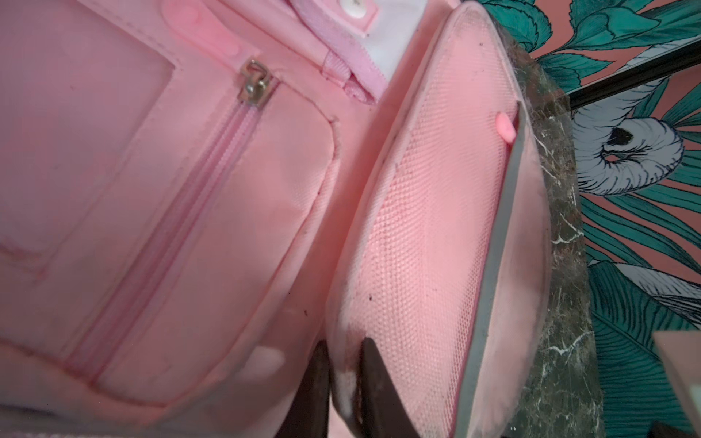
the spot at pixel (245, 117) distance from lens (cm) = 9.1
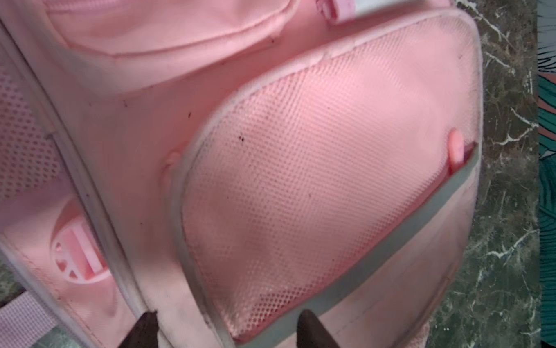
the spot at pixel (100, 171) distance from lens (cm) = 9.2
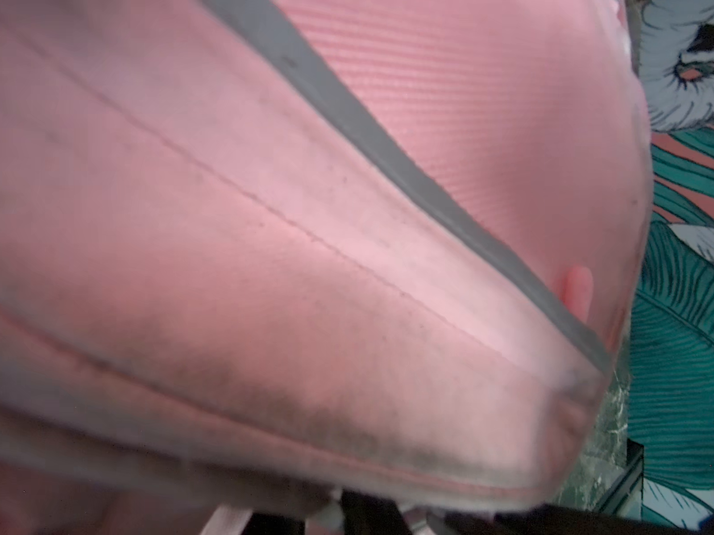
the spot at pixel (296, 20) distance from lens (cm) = 5.8
